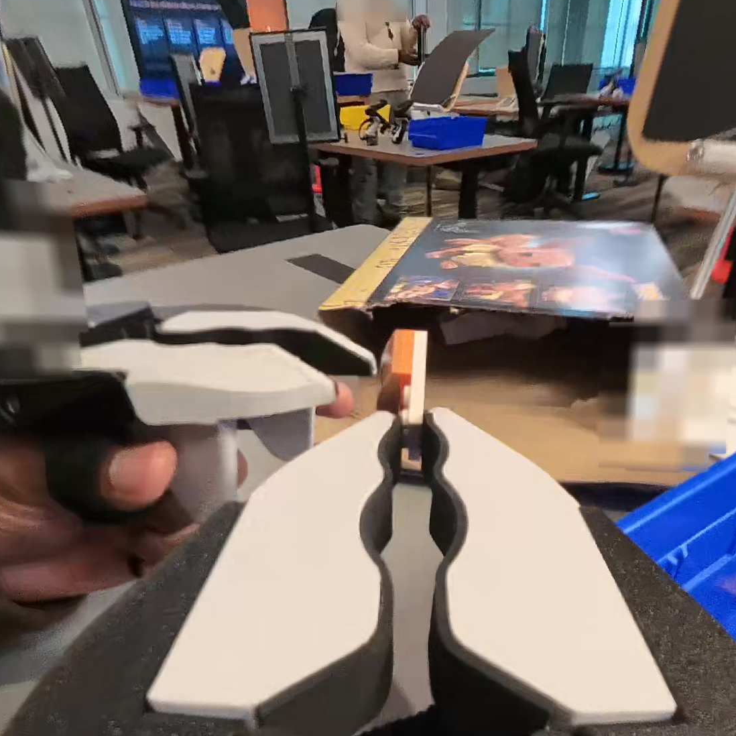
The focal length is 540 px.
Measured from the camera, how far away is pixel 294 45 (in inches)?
76.47

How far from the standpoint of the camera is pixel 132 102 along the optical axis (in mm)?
4974

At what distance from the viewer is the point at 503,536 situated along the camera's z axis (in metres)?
0.084

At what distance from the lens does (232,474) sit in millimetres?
170

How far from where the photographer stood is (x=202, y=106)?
2.602 meters

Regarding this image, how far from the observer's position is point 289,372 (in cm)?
15.4

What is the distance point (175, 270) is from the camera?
2.498 feet

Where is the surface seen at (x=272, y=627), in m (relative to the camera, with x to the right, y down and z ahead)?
(-0.013, 0.035, 0.069)

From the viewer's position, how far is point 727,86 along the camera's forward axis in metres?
0.396

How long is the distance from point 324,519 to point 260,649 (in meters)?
0.026

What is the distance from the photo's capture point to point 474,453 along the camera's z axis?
4.21 inches

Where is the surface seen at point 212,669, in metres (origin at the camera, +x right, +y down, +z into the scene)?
(-0.019, 0.038, 0.064)

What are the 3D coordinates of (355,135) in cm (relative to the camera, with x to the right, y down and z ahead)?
(-4.4, -110.5, 292.2)
